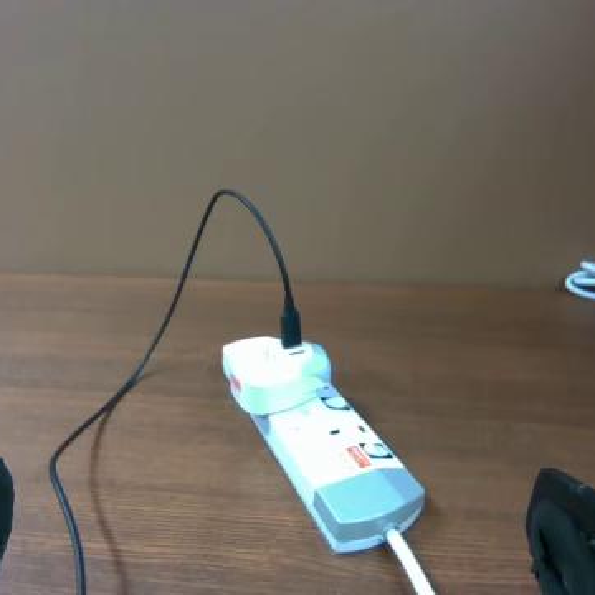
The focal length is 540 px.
Whats the length of the power strip at x=359, y=490
161 millimetres

